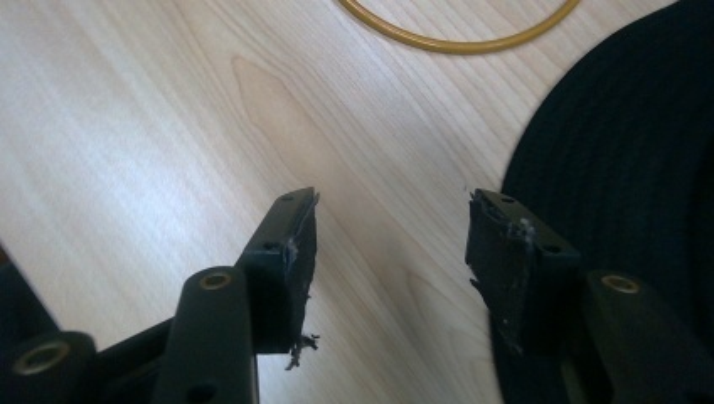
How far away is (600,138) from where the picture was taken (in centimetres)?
16.7

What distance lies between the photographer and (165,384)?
0.154 feet

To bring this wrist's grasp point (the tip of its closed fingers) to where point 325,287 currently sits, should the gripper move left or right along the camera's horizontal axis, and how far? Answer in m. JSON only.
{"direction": "left", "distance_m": 0.022}

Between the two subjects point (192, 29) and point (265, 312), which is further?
point (192, 29)

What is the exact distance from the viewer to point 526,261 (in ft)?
0.244

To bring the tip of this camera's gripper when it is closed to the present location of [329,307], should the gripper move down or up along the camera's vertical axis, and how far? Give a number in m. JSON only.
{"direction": "down", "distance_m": 0.039}

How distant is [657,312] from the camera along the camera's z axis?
0.197 feet

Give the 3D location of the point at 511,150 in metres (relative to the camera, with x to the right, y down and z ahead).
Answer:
(0.074, -0.024, 0.174)

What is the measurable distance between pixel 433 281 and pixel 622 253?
0.272ft

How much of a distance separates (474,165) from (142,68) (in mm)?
161

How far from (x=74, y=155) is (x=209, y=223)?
0.223 feet

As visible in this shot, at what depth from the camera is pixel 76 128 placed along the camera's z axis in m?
0.164

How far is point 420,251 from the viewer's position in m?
0.164

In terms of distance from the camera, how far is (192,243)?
159mm

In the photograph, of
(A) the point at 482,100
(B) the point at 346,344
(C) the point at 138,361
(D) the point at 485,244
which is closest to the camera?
(C) the point at 138,361

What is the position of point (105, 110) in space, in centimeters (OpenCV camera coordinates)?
(-11.4, -4.2, 16.5)

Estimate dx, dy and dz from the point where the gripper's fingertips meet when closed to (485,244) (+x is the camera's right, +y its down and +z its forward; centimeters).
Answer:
(2.4, 0.4, -2.0)

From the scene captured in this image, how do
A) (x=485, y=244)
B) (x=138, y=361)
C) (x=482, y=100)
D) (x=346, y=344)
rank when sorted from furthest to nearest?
1. (x=482, y=100)
2. (x=346, y=344)
3. (x=485, y=244)
4. (x=138, y=361)

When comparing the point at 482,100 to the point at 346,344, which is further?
the point at 482,100

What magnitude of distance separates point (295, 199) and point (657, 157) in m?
0.166

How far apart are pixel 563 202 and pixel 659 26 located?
10.9 centimetres

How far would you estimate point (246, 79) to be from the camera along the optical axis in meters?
0.171

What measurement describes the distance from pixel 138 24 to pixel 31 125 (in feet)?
0.218

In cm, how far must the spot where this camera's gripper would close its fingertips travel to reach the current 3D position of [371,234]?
5.3

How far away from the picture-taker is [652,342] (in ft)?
0.176

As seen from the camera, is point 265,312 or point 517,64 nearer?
point 265,312

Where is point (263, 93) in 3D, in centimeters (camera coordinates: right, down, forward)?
(-4.3, -5.1, 17.1)
